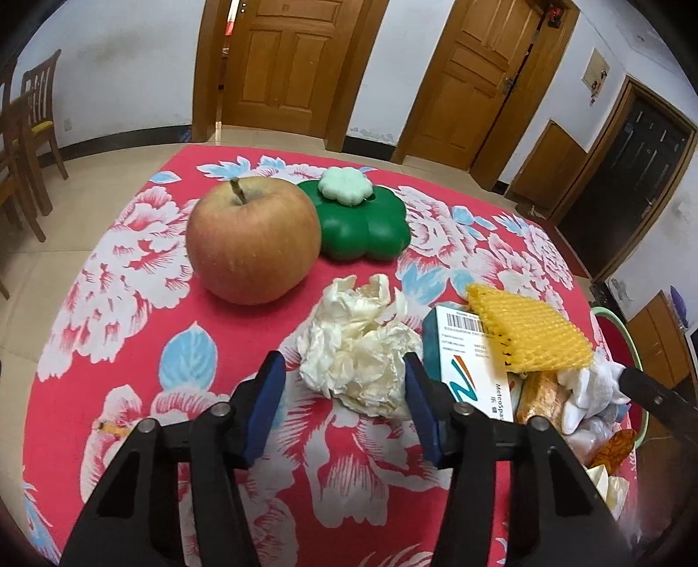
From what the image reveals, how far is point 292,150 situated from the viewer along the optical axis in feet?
4.780

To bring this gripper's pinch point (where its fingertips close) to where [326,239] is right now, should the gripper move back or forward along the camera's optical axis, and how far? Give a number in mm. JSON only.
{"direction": "forward", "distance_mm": 40}

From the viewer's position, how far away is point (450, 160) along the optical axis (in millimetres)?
1981

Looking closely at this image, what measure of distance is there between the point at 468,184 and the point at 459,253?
2052 millimetres

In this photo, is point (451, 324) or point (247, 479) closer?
point (247, 479)

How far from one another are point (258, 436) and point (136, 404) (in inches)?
2.91

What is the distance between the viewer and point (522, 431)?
64 mm

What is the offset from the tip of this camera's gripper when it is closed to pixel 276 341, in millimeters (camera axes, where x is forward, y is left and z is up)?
(5, 36, 7)

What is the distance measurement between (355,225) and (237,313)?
9.3 cm

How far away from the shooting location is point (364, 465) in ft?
0.346

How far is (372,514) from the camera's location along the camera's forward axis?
0.090 m

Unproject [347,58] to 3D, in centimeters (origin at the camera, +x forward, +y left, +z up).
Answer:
(116.4, -1.0, 137.3)

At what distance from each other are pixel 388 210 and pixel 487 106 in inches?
89.24

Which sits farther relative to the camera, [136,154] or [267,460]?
[136,154]

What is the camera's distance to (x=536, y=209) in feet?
6.912

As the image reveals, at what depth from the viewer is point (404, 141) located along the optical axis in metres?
1.588

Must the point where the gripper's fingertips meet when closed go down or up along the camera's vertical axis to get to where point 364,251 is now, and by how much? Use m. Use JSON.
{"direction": "up", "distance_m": 0.060}

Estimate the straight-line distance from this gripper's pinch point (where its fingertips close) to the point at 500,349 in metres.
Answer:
0.091

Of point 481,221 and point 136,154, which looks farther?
point 136,154

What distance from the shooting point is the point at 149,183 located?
192 millimetres

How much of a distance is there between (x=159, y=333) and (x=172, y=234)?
80 mm

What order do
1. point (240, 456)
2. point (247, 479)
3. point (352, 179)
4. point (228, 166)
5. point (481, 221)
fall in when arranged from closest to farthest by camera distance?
point (240, 456) < point (247, 479) < point (352, 179) < point (228, 166) < point (481, 221)

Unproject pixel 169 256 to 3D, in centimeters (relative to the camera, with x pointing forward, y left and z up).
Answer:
(14.9, 11.7, 2.1)

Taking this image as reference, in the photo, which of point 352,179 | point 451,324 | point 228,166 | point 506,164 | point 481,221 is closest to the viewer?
point 451,324

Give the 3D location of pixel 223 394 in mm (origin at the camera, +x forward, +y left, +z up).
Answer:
(110, 58, -50)

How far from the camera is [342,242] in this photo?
171 millimetres

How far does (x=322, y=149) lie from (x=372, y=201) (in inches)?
62.86
